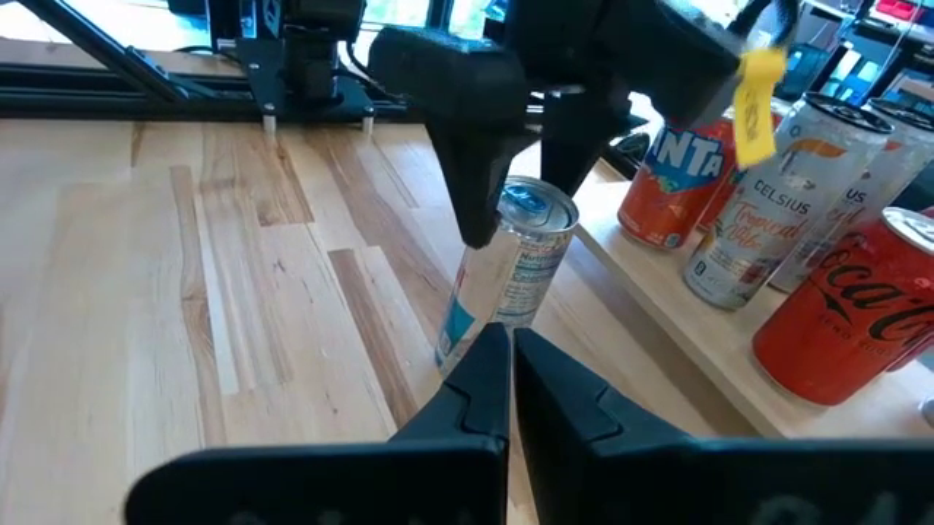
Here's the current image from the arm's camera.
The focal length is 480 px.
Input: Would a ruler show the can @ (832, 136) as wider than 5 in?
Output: no
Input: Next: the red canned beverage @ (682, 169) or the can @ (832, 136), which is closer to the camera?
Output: Looks like the can.
